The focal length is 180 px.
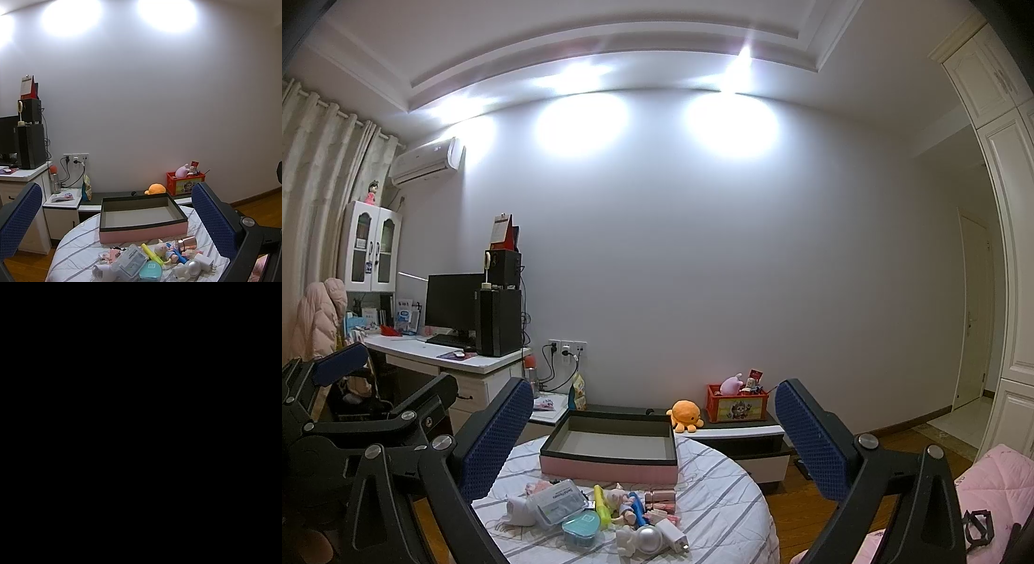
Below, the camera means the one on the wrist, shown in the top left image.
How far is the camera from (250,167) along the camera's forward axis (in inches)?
74.86

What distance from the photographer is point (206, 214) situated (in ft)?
0.312

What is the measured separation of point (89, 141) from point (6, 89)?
1.088 m

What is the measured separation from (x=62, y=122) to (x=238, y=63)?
2.059 metres

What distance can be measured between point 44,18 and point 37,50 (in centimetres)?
42.0

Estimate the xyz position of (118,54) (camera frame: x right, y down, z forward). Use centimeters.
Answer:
(-19.4, -82.8, 158.1)

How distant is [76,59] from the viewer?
1.531 m

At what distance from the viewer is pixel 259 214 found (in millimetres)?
1637

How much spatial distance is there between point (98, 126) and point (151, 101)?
54.3 cm

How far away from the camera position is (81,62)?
1.540 m

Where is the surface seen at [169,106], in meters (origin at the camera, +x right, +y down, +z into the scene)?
(0.280, -0.325, 1.695)

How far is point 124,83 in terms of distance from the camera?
1.615 metres

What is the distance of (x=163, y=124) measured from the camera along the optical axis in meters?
1.702

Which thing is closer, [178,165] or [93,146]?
[93,146]

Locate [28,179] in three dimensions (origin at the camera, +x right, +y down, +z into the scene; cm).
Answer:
(-77.7, 28.3, 107.6)

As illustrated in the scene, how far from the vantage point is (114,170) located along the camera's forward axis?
168.2cm

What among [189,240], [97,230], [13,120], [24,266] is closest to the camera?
[189,240]

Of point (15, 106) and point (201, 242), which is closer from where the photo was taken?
point (201, 242)

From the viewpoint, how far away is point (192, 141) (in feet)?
5.779

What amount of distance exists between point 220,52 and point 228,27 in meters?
0.423

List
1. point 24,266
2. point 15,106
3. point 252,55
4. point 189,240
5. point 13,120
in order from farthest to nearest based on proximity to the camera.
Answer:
point 252,55
point 15,106
point 13,120
point 24,266
point 189,240

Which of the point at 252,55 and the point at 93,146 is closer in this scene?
the point at 93,146

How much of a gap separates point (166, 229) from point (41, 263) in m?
1.223
